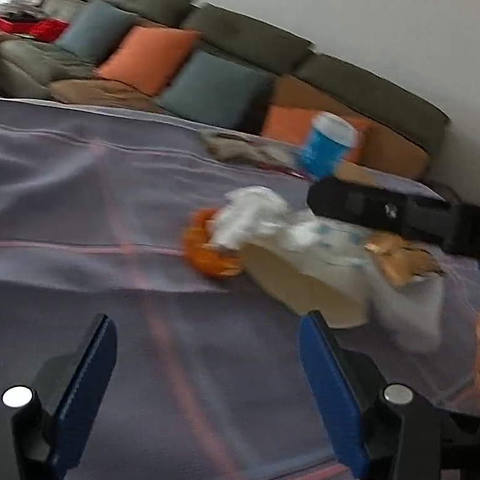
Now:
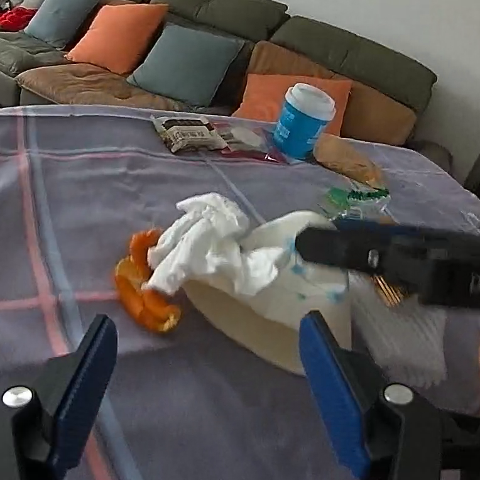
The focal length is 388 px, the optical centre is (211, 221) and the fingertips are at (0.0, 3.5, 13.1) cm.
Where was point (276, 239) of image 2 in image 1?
[310, 219]
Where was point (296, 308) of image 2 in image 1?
[325, 270]
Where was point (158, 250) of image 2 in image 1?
[216, 221]
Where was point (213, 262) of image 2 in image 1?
[268, 226]
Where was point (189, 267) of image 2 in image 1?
[249, 227]
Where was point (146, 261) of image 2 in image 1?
[205, 229]
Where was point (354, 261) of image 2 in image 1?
[370, 218]
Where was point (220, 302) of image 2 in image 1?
[267, 261]
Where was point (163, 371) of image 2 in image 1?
[223, 308]
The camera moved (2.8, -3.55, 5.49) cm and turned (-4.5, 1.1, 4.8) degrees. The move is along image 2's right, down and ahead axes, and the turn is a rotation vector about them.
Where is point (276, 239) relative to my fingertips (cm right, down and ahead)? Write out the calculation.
Match in image 1: (310, 219)
Lens distortion: small
Without the rotation = (310, 219) rotated by (4.5, -1.1, -4.8) degrees = (301, 181)
Disparity in y = 181 - 239 = -58 px
Pixels from centre = 181 - 221 = -40 px
Depth = (focal length × move down - pixels from centre × move ahead) / disparity = (388 × (-3.55) - (-40) × 5.49) / (-58) = (-1377.4 - (-219.6)) / (-58) = -1157.8 / (-58) = 20.0 cm
Right of the camera = (x - centre x) × depth / focal length = (276 - 211) × 20.0 / 388 = 3.4 cm
Down from the camera = (y - centre y) × depth / focal length = (239 - 221) × 20.0 / 388 = 0.9 cm
Offset = (right, down, depth) - fingertips = (3.4, 0.9, 20.0) - (0.0, 3.5, 13.1) = (3.4, -2.6, 6.9) cm
Would the fingertips close on that exact spot? no
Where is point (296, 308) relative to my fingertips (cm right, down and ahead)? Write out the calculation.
Match in image 1: (325, 270)
Lens distortion: small
Without the rotation = (325, 270) rotated by (4.5, -1.1, -4.8) degrees = (319, 230)
Disparity in y = 230 - 308 = -78 px
Pixels from centre = 230 - 221 = 9 px
Depth = (focal length × move down - pixels from centre × move ahead) / disparity = (388 × (-3.55) - 9 × 5.49) / (-78) = (-1377.4 - 49.41) / (-78) = -1426.81 / (-78) = 18.3 cm
Right of the camera = (x - centre x) × depth / focal length = (296 - 211) × 18.3 / 388 = 4.0 cm
Down from the camera = (y - centre y) × depth / focal length = (308 - 221) × 18.3 / 388 = 4.1 cm
Offset = (right, down, depth) - fingertips = (4.0, 4.1, 18.3) - (0.0, 3.5, 13.1) = (4.0, 0.6, 5.2) cm
Would the fingertips close on that exact spot? no
